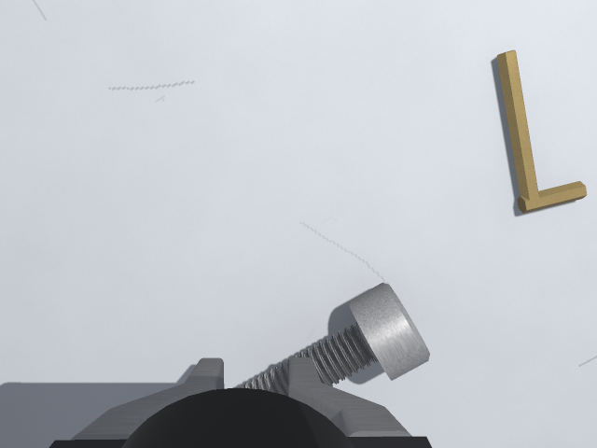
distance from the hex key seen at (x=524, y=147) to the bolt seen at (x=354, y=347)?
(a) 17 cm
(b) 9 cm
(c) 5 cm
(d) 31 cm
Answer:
b
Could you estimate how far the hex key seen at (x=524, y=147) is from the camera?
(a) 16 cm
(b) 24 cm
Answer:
a
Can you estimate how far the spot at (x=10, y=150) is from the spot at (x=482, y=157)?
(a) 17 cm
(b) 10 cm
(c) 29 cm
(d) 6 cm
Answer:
a
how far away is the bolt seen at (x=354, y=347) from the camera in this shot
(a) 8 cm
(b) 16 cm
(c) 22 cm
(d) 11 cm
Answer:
b
